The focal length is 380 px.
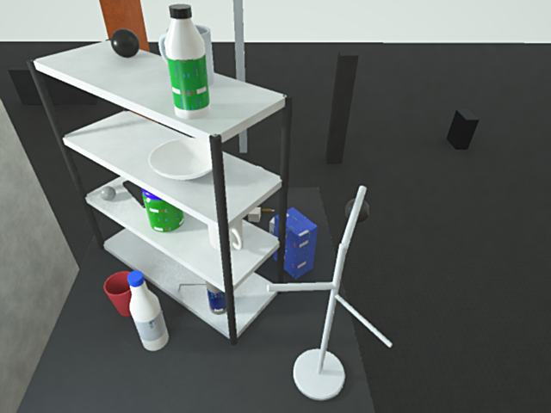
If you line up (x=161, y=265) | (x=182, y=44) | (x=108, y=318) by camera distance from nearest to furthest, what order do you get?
(x=182, y=44)
(x=108, y=318)
(x=161, y=265)

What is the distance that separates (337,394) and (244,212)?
45.2 cm

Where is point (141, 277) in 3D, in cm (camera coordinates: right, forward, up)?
(-26.9, 75.8, -14.2)

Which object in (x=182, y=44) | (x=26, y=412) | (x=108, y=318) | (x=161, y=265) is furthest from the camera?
(x=161, y=265)

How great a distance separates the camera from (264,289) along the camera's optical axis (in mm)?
1007

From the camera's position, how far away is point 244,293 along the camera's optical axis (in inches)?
39.18

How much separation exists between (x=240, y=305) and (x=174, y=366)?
20.9 cm

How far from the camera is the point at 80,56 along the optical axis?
0.810 m

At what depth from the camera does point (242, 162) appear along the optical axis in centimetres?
83.0

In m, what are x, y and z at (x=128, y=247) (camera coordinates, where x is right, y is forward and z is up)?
(-0.434, 1.116, -0.121)

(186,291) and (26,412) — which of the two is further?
(186,291)

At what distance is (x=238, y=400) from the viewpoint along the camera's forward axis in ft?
2.628

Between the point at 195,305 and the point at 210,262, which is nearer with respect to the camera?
the point at 210,262

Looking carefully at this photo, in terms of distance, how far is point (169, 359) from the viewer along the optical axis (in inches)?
34.19

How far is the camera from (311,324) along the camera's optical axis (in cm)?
94.6

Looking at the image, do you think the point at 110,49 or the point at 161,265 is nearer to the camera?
the point at 110,49

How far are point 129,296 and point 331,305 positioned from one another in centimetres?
50.8

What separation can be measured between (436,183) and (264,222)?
71.49 inches

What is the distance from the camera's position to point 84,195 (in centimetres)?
100.4

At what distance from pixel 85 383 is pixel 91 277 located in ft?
1.013

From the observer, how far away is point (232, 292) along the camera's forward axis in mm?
775

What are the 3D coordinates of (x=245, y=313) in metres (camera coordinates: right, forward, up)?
(-0.075, 0.948, -0.269)

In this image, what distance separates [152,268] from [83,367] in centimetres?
29.6
